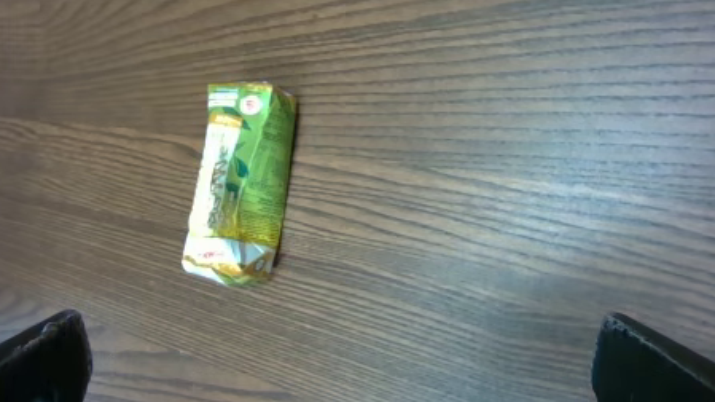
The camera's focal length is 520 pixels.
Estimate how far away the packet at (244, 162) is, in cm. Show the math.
Real size: about 13.5 cm
Edges: (225, 284), (257, 83)
Size in pixels = sqrt((257 - 225)^2 + (284 - 83)^2) = 204 px
Distance from the camera = focal length * real size / size in pixels = 520 * 13.5 / 204 = 34.4 cm
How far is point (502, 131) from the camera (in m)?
0.32
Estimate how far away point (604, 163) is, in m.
0.29
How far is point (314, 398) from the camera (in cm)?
34.1
